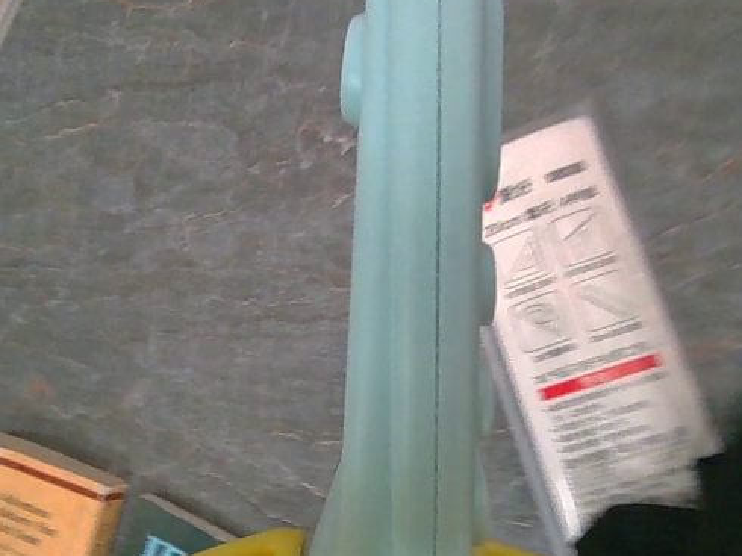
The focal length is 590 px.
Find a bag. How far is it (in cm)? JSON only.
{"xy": [592, 359], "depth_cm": 27.1}
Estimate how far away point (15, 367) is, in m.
0.382
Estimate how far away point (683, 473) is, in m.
0.255
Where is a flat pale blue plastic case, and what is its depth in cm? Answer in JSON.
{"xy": [411, 284], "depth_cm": 6.0}
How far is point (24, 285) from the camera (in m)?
0.390
